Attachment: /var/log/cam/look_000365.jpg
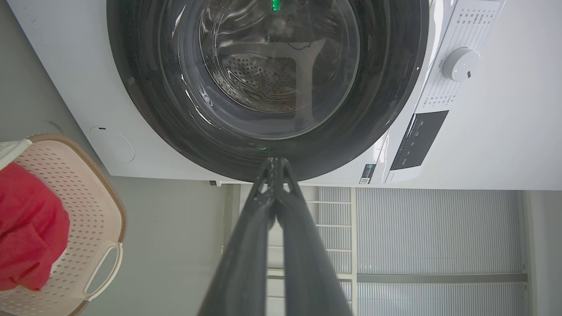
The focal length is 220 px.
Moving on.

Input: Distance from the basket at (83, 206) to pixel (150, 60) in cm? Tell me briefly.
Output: Estimated: 36.6 cm.
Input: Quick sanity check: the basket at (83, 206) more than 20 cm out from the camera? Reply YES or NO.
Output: YES
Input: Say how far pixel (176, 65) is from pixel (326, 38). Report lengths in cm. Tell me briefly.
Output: Just about 27.3 cm.
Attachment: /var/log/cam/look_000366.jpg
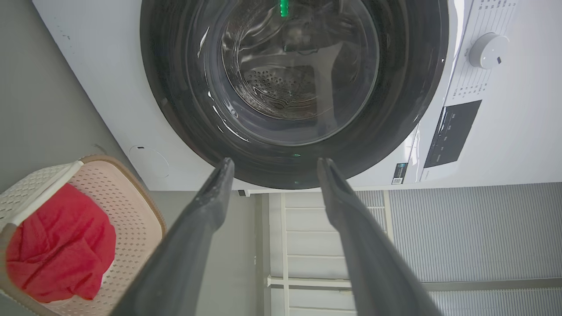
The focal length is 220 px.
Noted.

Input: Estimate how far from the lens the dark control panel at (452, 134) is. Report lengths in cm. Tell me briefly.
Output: The camera is 47.9 cm from the dark control panel at (452, 134).
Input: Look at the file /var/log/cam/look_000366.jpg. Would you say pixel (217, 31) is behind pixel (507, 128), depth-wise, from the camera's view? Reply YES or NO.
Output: NO
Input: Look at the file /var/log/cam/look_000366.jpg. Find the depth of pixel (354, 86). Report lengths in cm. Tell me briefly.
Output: Its depth is about 42.2 cm.
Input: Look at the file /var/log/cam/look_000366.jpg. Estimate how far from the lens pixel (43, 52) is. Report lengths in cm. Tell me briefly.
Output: That's 40.7 cm.
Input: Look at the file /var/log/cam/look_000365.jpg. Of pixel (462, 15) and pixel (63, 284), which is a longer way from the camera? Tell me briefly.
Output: That would be pixel (63, 284).
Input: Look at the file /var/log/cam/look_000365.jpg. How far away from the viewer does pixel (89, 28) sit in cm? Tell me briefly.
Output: 37.0 cm from the camera.
